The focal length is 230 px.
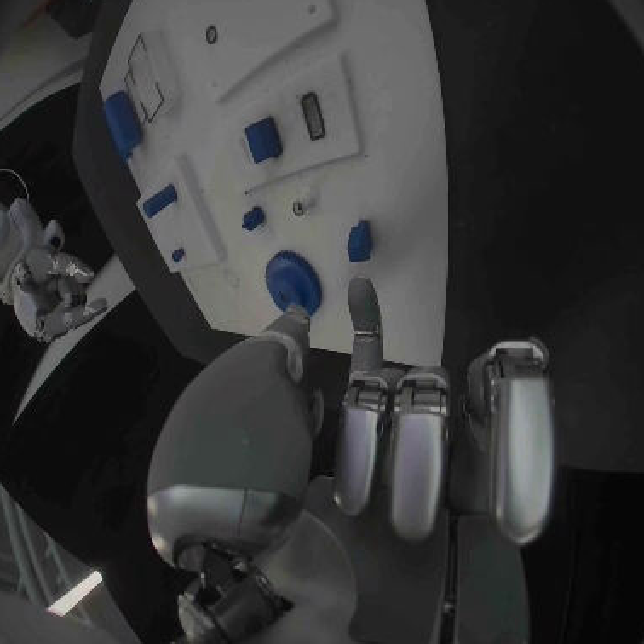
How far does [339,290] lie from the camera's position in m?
0.22

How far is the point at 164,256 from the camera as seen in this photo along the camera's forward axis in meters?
0.32

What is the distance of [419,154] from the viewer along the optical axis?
12.1 centimetres

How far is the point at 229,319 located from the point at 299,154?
274 millimetres

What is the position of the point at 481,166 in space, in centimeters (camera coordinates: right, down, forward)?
(9.3, -7.7, 10.9)

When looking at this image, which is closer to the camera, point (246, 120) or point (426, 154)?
point (426, 154)

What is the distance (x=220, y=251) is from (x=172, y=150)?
11.3 cm

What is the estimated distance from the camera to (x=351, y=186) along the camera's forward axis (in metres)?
0.15

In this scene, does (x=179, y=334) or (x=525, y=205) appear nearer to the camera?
(x=525, y=205)

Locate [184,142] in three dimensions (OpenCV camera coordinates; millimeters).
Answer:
(-142, -152, 194)

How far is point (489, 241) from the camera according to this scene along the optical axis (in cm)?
13.0

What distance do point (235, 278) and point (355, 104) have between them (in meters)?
0.22

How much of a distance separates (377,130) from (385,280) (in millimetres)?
93

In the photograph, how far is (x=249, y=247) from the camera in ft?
0.80

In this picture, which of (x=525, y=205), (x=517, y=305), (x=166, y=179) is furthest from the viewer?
(x=166, y=179)

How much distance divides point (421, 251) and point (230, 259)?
0.716 ft

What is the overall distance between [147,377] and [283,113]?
1546mm

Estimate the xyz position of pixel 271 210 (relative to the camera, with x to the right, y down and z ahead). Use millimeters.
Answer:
(-45, -81, 201)

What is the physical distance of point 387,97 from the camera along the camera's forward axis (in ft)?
0.36

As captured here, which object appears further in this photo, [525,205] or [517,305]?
[517,305]

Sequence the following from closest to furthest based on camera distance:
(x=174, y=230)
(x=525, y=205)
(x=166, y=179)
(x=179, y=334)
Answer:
(x=525, y=205) → (x=166, y=179) → (x=174, y=230) → (x=179, y=334)

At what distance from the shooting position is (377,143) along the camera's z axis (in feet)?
0.42

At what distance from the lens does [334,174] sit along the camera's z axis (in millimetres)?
155
